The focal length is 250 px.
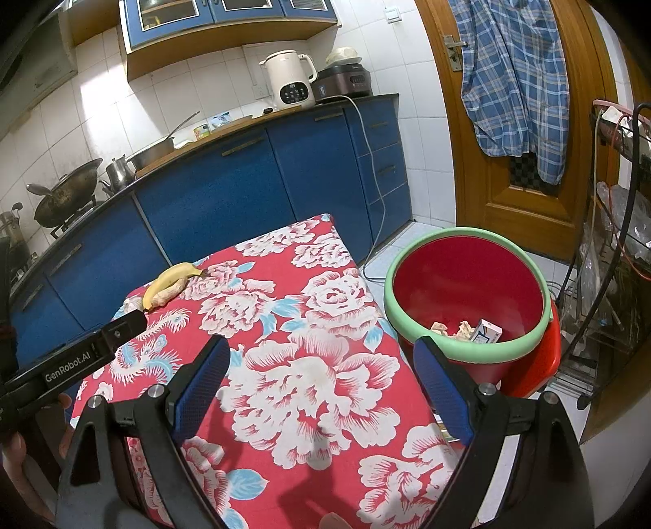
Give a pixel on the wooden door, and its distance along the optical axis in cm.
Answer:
(525, 195), 82.8 cm

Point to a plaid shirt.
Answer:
[513, 77]

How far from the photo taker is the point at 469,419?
2.28 inches

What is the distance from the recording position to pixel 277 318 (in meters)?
0.305

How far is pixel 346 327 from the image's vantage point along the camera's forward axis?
265mm

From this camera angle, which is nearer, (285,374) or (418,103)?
(285,374)

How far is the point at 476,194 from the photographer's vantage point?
1.033m

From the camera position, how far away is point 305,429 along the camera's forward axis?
7.13 inches

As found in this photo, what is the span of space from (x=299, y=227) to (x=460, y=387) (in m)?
0.471

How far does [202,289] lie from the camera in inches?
16.47

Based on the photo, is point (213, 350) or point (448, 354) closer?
point (213, 350)

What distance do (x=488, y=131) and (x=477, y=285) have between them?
33.14 inches

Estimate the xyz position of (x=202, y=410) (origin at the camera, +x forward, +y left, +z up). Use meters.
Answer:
(0.078, 0.047, -0.055)

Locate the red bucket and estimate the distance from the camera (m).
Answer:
(468, 285), 0.407 m

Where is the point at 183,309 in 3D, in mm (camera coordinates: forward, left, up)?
(380, 243, -70)

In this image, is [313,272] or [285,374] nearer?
[285,374]

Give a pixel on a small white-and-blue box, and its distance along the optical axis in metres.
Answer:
(486, 332), 0.374 metres

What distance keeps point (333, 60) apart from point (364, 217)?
33.59 inches

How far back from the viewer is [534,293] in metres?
0.268

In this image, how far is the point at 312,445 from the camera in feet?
0.549

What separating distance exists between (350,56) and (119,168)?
3.832 ft
